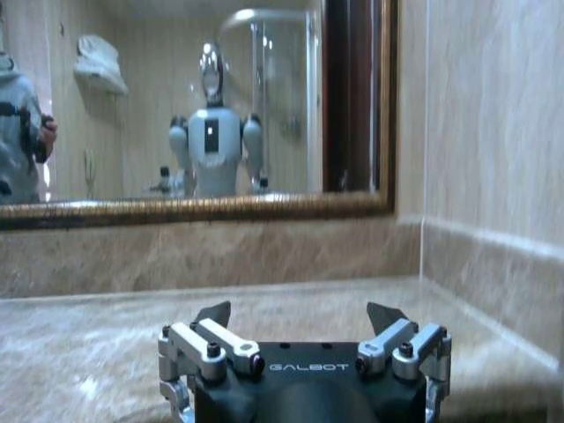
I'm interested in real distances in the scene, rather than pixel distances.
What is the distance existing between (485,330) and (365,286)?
26.5 centimetres

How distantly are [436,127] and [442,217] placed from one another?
0.173 meters

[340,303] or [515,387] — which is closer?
[515,387]

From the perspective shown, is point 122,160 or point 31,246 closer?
point 122,160

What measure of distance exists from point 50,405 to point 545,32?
828 mm

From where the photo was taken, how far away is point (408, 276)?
0.786 metres

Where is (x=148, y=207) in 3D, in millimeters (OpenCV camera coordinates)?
(-330, -17, 697)

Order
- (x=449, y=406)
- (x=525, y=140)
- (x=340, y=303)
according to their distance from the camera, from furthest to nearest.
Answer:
1. (x=340, y=303)
2. (x=525, y=140)
3. (x=449, y=406)

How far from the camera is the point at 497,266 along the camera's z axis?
21.03 inches

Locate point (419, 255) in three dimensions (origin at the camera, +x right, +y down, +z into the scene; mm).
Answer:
(369, 78, 784)

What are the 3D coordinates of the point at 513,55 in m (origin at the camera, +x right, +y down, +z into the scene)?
(0.404, -0.214, 0.506)

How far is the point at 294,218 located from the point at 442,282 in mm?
379

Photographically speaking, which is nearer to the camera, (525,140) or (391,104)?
(525,140)

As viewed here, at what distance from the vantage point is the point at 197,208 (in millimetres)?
712

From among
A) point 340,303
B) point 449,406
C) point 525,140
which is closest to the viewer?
point 449,406

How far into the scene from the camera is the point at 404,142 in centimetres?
78.1

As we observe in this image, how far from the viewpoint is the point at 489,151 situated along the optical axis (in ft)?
1.834

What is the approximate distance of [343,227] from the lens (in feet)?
2.492

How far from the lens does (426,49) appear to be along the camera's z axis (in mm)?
766

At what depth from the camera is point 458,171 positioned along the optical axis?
0.648 m

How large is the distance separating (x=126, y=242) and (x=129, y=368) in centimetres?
33.7

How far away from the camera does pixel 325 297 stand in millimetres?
685

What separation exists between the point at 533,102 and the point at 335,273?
477 millimetres
